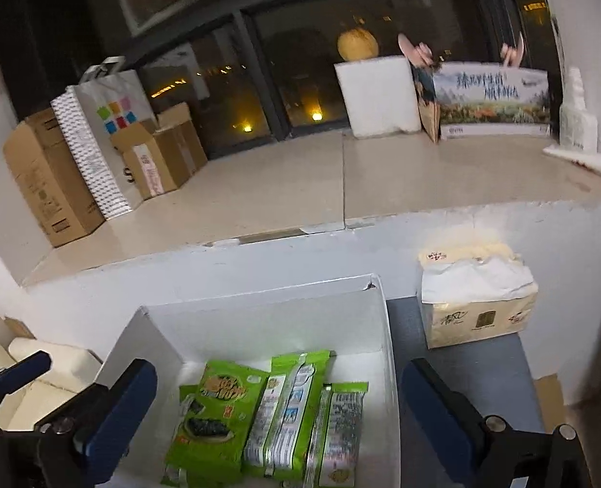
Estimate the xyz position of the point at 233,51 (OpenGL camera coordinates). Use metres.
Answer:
(-0.178, 0.566, -0.717)

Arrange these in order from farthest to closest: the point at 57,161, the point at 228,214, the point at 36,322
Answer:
1. the point at 36,322
2. the point at 57,161
3. the point at 228,214

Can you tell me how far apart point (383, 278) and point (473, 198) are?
16.1cm

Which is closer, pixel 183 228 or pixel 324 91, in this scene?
pixel 183 228

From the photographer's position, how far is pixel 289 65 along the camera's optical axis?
0.73 metres

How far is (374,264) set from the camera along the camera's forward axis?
0.37m

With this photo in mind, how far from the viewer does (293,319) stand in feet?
1.02

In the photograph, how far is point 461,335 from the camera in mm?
290

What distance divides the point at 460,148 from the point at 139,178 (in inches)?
29.81

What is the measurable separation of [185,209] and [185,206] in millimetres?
22

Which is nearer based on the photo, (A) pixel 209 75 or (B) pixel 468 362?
(B) pixel 468 362

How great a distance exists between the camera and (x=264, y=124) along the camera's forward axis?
0.84m

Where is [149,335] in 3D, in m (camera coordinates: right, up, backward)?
(-0.189, -0.113, -0.328)

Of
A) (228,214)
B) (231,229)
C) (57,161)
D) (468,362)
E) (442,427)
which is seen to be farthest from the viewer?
(57,161)

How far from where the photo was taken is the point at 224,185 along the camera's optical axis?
612mm

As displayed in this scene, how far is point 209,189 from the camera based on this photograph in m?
0.62

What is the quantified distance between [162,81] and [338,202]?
2.539 feet

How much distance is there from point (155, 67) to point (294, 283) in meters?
0.84

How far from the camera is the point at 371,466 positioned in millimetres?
211

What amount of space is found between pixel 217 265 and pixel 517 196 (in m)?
0.42

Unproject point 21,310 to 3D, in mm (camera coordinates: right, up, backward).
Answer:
(-923, -190, -644)

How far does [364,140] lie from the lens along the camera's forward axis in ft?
2.06

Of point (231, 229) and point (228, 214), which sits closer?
point (231, 229)
